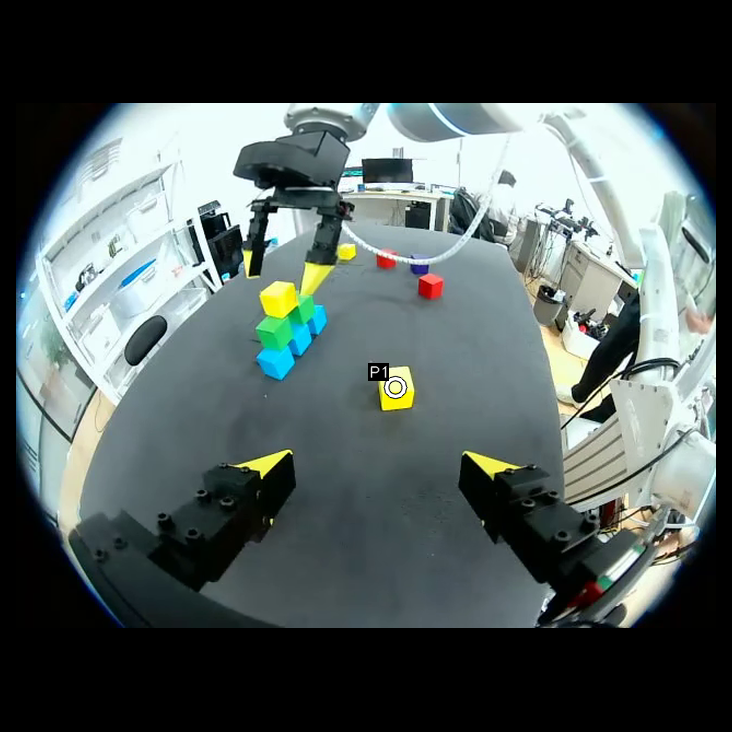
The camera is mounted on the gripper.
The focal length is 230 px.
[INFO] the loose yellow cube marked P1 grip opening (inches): 1.3
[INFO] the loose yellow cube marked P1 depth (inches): 8.3
